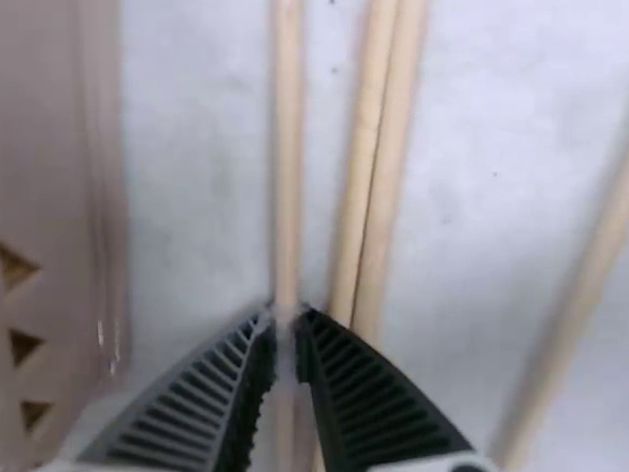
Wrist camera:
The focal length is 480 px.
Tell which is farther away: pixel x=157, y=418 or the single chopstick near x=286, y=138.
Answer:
single chopstick near x=286, y=138
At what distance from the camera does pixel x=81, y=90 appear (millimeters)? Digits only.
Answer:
105
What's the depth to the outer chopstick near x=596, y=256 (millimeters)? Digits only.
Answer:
118
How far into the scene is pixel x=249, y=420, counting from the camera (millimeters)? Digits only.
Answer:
101
